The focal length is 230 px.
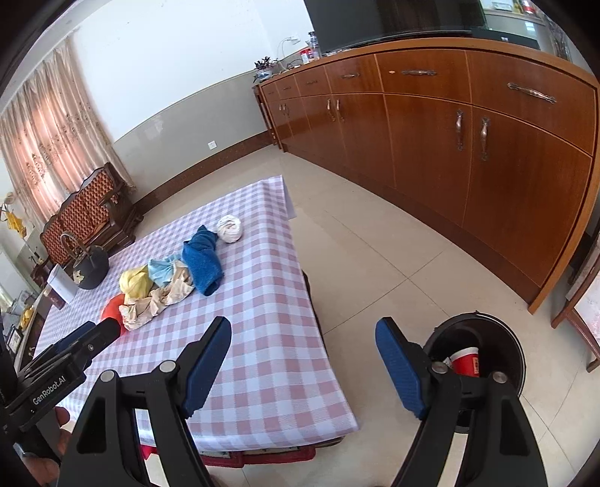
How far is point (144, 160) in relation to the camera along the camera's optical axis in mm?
2004

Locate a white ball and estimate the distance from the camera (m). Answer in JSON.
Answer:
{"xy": [229, 229], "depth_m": 0.372}

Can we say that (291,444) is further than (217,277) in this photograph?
No

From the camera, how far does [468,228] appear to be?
0.669 meters

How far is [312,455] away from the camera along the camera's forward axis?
37.3cm

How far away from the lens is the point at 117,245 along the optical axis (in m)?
1.771

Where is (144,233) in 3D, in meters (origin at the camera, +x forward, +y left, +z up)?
(1.853, 1.535, 0.240)

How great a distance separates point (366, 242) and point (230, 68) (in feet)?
8.065

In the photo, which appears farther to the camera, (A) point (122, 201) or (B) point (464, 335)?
(A) point (122, 201)

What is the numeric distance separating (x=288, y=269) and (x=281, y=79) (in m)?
1.611

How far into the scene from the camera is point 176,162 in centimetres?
220.3

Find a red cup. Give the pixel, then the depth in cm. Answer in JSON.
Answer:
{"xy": [464, 362], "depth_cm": 38.6}

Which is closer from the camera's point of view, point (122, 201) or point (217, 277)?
point (217, 277)

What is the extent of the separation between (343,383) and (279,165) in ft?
5.931

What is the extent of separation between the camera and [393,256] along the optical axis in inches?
33.30

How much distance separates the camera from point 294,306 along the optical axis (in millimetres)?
272

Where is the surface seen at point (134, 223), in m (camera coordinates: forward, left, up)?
(2.017, 1.847, 0.382)

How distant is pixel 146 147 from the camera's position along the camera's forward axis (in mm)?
1923

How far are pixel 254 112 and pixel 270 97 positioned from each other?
0.703 meters

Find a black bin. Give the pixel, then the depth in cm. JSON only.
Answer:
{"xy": [483, 333], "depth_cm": 36.4}
